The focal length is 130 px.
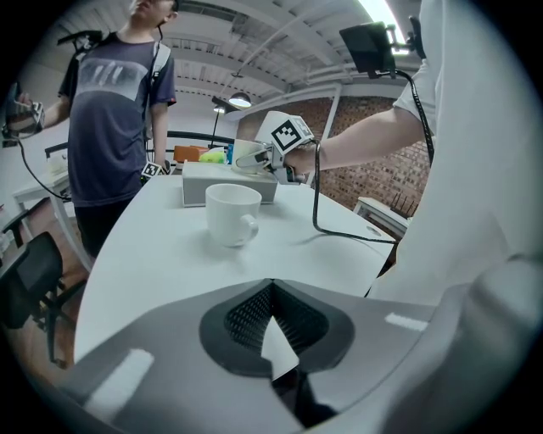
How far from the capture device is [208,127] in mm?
4074

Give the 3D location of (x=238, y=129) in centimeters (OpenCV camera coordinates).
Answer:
(-153.4, -412.3, 523.5)

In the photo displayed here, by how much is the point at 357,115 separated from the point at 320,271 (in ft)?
8.410

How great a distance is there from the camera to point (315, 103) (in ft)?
7.063

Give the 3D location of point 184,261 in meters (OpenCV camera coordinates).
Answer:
(-0.115, 0.059, 0.146)

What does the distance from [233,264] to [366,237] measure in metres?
0.394

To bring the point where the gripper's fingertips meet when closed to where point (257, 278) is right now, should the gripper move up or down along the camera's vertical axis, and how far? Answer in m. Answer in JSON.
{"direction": "down", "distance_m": 0.027}

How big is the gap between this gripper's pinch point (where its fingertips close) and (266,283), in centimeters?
1.9

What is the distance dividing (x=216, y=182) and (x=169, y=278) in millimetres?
211

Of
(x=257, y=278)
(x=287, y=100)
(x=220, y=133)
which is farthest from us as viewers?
(x=220, y=133)

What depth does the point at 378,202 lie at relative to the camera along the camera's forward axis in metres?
1.415

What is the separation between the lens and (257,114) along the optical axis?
13.038 feet

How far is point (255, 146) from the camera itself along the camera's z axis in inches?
12.01

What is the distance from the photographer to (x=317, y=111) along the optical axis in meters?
2.143

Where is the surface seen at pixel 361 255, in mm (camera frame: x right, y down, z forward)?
(209, 90, 256)

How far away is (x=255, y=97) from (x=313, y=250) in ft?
18.318

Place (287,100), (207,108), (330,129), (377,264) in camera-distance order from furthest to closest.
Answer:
(207,108), (287,100), (330,129), (377,264)

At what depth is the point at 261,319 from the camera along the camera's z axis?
87mm

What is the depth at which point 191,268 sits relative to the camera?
0.463ft

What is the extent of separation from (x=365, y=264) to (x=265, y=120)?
728 millimetres

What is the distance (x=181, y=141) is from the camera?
3.257 metres

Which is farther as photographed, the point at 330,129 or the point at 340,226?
the point at 330,129

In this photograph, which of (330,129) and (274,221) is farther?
(330,129)

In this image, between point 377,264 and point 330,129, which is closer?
point 377,264

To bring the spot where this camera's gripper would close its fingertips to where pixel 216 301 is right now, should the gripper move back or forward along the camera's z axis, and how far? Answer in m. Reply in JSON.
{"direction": "back", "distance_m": 0.043}

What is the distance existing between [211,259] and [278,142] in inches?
10.47

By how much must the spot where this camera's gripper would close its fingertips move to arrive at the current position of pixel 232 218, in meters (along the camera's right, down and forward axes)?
(-0.056, -0.052, 0.043)
